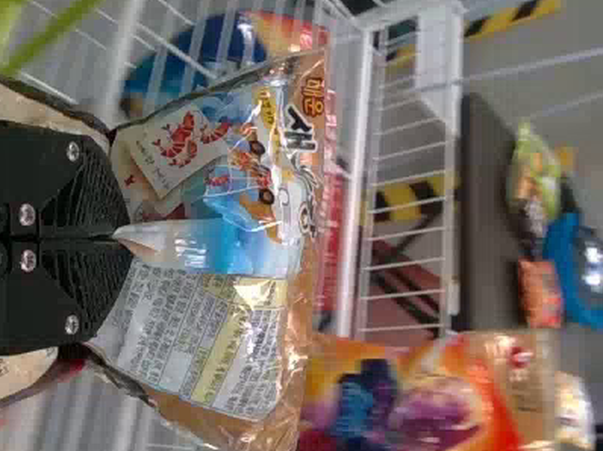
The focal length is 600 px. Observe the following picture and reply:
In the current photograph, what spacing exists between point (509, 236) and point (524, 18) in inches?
39.73

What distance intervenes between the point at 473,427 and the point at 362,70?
0.372 m

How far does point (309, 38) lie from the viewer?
1.851 feet

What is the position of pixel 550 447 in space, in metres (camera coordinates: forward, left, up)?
(0.338, -0.145, -0.130)

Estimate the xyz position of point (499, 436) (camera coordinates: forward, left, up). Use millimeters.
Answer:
(335, -114, -122)

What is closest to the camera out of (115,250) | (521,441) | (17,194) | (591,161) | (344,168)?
(17,194)

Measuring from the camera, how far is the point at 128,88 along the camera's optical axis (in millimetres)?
571

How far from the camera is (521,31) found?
6.489ft

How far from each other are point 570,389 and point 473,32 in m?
1.334

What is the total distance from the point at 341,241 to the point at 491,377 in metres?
0.211

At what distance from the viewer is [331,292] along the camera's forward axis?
521 mm

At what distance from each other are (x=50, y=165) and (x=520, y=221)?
137.2 centimetres

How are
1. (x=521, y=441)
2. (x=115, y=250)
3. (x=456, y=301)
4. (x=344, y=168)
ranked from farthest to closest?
(x=456, y=301) > (x=344, y=168) > (x=521, y=441) > (x=115, y=250)

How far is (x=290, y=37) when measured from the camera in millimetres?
547

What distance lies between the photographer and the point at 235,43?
1.740 feet

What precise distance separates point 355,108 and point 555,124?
143.0cm

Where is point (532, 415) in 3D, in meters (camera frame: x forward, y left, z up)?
(0.345, -0.137, -0.113)

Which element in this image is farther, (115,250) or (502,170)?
(502,170)

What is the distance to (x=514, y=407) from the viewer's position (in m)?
0.346

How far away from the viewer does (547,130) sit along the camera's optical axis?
1.801m

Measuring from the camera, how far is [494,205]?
4.391 ft

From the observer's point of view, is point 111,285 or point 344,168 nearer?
point 111,285

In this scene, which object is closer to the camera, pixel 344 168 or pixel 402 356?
pixel 402 356
